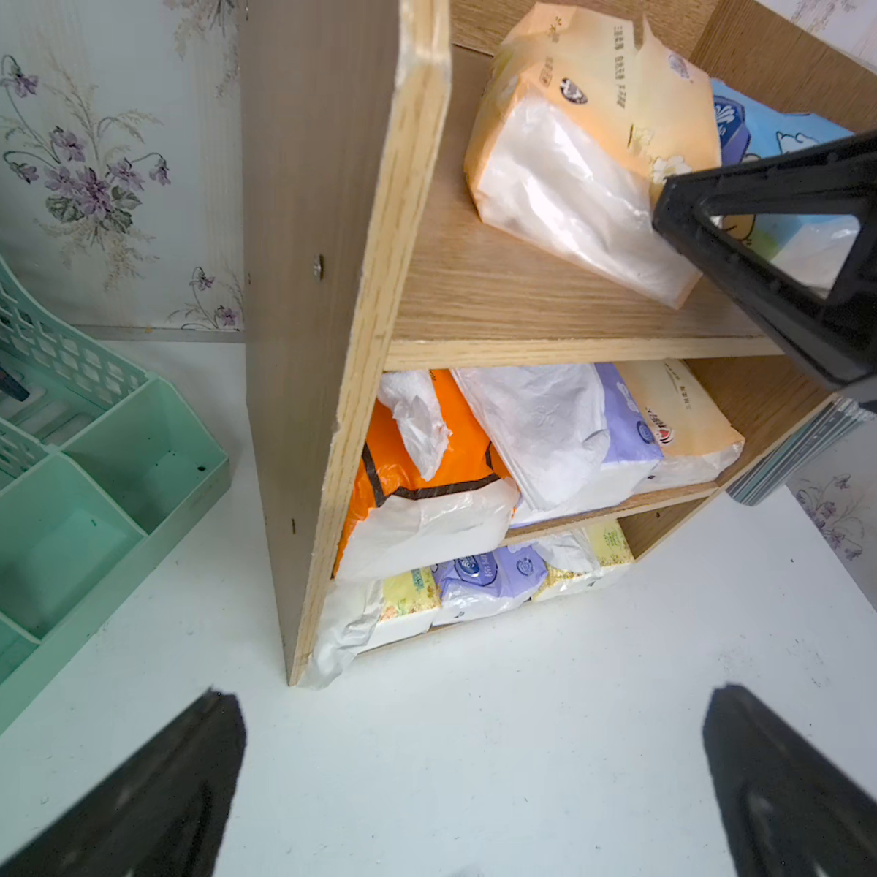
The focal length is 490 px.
Q1. What forward distance along the approach axis separates the fingertips from the tissue box at 634,452? Report lengths in cm.
A1. 18.9 centimeters

Q2. How far is the tissue box at 634,452 laterally from where the fingertips are? Report lengths in cm.
A2. 9.2 centimeters right

